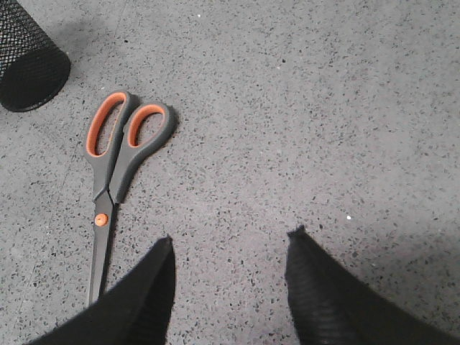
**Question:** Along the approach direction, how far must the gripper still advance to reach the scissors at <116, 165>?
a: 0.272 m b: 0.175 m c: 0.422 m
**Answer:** b: 0.175 m

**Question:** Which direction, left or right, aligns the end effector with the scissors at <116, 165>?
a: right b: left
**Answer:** b: left

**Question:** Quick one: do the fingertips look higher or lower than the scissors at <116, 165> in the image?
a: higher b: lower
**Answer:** b: lower

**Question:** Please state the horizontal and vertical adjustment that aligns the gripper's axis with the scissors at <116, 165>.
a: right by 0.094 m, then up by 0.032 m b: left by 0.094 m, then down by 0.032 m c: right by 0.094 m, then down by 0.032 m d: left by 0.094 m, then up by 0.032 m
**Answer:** b: left by 0.094 m, then down by 0.032 m

